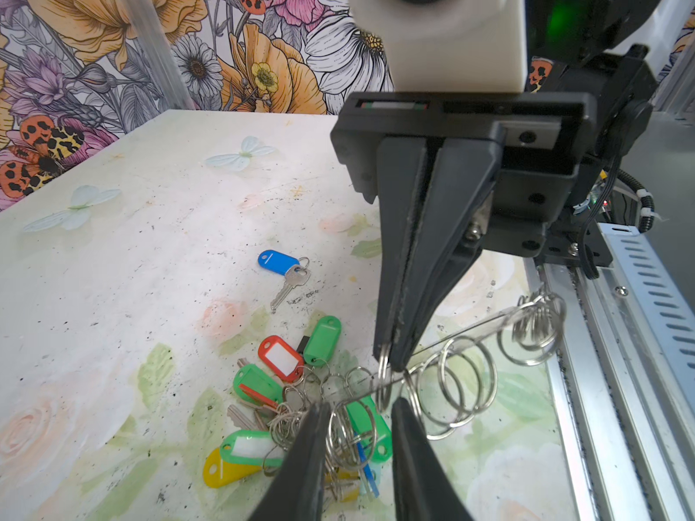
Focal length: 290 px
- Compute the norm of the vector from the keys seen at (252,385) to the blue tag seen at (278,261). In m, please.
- Roughly 0.129 m.
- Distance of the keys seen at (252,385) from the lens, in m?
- About 0.227 m from the camera.
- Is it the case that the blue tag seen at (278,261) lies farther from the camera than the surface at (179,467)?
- Yes.
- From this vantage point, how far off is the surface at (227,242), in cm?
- Around 35.7 cm.
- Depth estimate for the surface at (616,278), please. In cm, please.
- It's about 27.0 cm away.
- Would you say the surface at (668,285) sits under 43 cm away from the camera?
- Yes.
